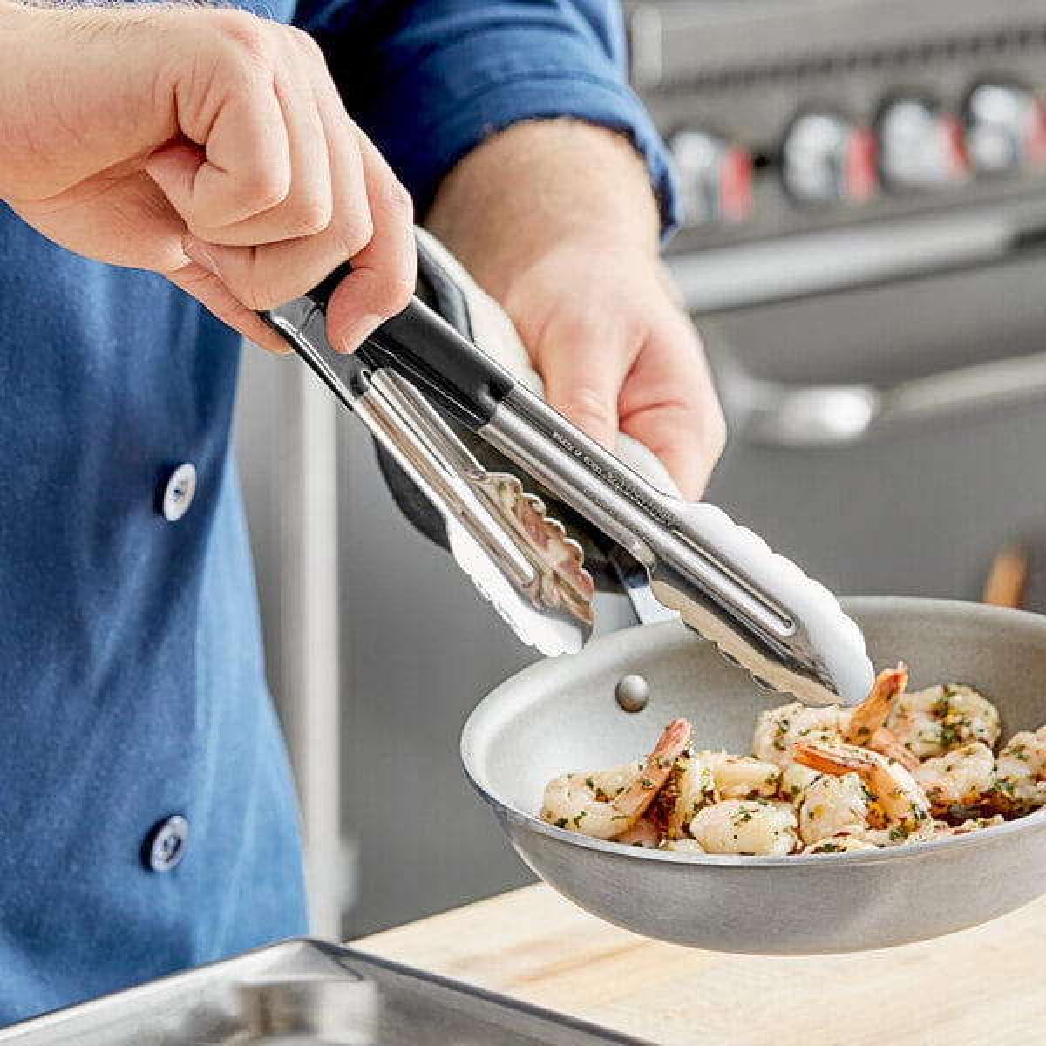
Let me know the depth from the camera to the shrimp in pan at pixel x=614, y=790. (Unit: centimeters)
102.4 cm
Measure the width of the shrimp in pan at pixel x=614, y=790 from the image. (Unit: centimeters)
2.5 cm
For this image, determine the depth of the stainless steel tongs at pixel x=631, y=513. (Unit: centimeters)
95.9 cm
